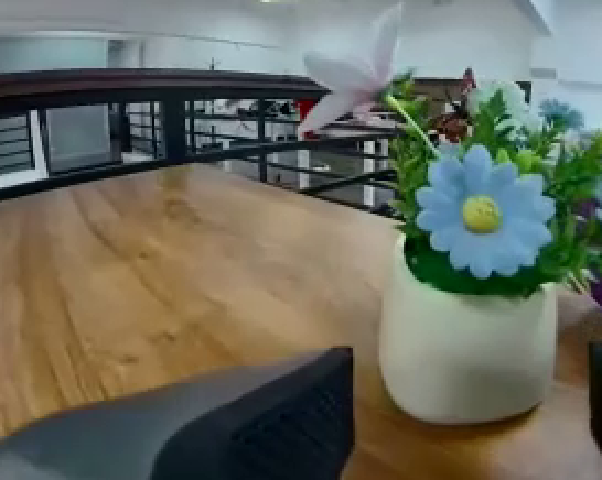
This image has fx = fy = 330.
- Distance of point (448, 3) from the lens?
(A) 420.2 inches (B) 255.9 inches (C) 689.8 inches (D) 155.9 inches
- (D)
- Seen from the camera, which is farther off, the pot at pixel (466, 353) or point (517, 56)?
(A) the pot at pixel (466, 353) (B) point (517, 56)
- (B)
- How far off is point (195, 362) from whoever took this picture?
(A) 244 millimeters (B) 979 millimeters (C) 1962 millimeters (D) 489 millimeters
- (A)
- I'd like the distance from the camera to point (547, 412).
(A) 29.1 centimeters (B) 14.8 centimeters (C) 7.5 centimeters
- (B)
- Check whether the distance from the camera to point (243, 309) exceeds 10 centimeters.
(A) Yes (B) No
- (A)
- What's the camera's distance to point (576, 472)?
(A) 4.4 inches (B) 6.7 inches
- (A)
